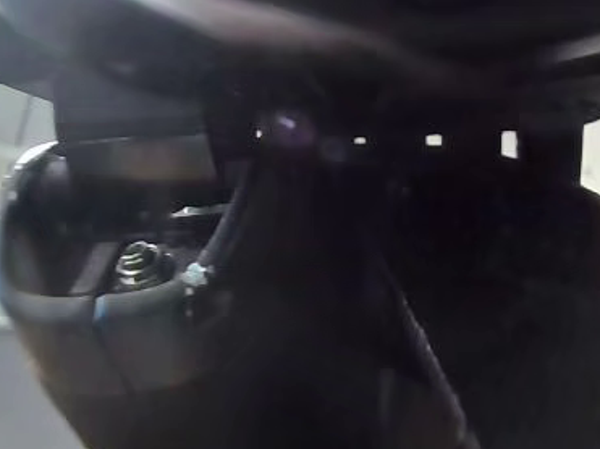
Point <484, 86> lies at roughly 59 mm from the camera.
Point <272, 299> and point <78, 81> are 39 mm apart.
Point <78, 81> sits 72 mm from the camera.
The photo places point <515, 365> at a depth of 53 mm.
